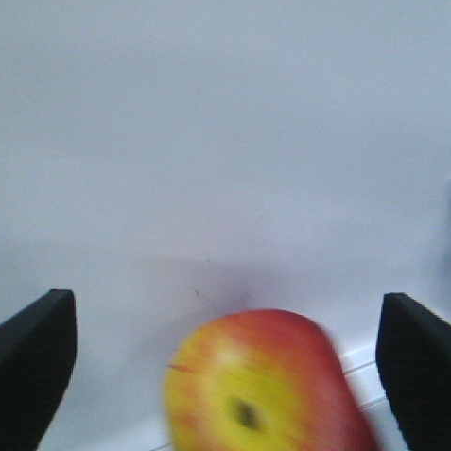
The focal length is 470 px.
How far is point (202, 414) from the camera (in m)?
0.164
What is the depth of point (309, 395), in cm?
16.0
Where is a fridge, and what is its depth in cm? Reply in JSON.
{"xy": [182, 162], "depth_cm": 18.0}
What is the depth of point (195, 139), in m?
0.177
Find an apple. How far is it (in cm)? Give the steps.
Pixel: (256, 382)
Edges: (164, 380), (345, 380)
Apparent size = 345 - 164 = 181 px
Actual size ≈ 6.8 cm
Depth = focal length · actual size / apparent size = 470 · 6.8 / 181 = 17.7 cm
